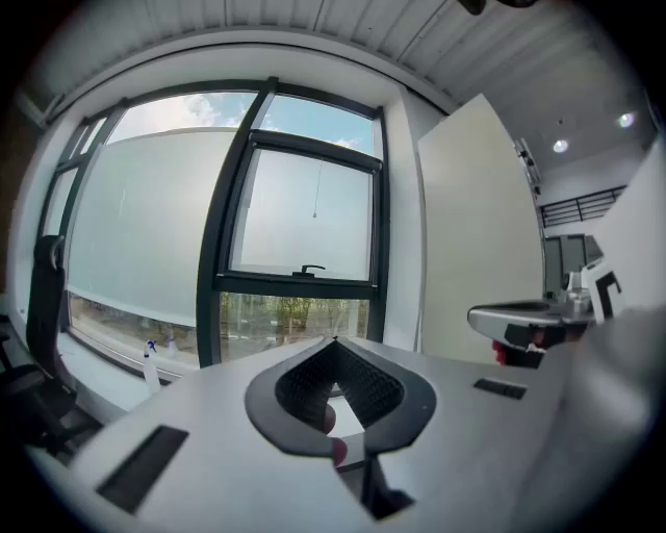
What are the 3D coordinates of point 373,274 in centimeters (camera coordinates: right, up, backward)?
(22.6, -5.5, -89.4)

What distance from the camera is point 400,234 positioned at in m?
0.82

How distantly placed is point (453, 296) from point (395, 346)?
417mm

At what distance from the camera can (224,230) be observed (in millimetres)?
656

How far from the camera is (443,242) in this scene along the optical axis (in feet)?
1.77

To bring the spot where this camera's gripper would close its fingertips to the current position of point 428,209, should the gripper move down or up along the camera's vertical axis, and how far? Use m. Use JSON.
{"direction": "up", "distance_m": 0.301}

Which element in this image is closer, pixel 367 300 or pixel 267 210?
pixel 267 210

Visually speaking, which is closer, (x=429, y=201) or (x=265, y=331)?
(x=429, y=201)

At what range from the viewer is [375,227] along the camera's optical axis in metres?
0.91

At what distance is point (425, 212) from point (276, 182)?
0.82 meters

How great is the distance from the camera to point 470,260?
42.5 centimetres

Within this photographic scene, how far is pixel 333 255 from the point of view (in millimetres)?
908

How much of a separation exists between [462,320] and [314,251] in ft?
2.45

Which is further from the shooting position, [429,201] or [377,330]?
[377,330]

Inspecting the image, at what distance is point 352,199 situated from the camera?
0.97 metres

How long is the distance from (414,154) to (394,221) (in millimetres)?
395

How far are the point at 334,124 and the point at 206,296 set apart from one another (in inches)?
54.46

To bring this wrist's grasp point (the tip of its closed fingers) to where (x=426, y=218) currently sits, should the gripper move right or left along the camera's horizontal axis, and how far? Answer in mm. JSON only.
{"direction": "right", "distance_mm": 406}

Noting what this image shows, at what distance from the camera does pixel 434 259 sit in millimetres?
578

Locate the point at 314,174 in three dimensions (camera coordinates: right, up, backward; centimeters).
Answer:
(-12.1, 56.7, -90.1)

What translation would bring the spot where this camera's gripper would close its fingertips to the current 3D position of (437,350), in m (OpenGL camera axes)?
(0.390, -0.276, -0.388)

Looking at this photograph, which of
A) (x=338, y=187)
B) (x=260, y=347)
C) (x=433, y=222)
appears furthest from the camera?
(x=338, y=187)

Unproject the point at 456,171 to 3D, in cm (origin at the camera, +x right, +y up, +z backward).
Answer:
(47.6, 36.5, -46.7)

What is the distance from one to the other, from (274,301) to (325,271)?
1.071ft

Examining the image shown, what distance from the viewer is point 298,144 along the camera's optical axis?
2.524 ft

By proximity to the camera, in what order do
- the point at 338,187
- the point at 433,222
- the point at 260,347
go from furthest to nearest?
the point at 338,187 > the point at 260,347 > the point at 433,222

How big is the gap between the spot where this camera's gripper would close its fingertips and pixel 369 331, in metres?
0.93
